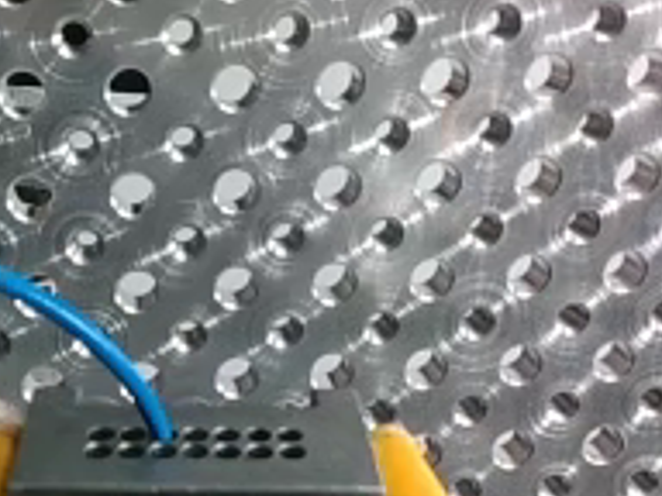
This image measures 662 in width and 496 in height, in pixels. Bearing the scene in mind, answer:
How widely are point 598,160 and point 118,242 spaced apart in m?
0.096

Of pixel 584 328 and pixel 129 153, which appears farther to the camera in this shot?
pixel 584 328

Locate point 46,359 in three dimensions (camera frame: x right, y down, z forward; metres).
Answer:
(-0.057, 0.023, 0.205)

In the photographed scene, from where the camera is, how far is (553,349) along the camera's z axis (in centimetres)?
22.7

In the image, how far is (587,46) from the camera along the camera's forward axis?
209 mm

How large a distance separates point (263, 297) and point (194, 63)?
4.9cm

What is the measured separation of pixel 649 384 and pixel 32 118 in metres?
0.141

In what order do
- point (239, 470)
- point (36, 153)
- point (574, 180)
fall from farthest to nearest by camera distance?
point (574, 180) > point (36, 153) > point (239, 470)

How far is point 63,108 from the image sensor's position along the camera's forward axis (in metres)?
0.191

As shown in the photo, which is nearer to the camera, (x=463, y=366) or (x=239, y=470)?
(x=239, y=470)

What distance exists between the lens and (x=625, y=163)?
8.76 inches

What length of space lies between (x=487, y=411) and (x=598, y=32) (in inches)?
3.15

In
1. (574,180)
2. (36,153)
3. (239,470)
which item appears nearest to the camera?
(239,470)

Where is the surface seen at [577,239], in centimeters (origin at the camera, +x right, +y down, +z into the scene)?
(4.9, -0.2, 22.1)

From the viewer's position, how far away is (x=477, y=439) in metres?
0.230

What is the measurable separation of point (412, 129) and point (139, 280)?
6.1 centimetres

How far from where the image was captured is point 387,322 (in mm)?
220

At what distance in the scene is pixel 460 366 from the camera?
0.224m

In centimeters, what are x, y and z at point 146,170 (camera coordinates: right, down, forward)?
(-3.5, -1.5, 19.8)

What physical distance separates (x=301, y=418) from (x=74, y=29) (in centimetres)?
10.0

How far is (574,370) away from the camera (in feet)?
0.753

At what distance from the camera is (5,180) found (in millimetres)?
193

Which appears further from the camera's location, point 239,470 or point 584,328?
point 584,328
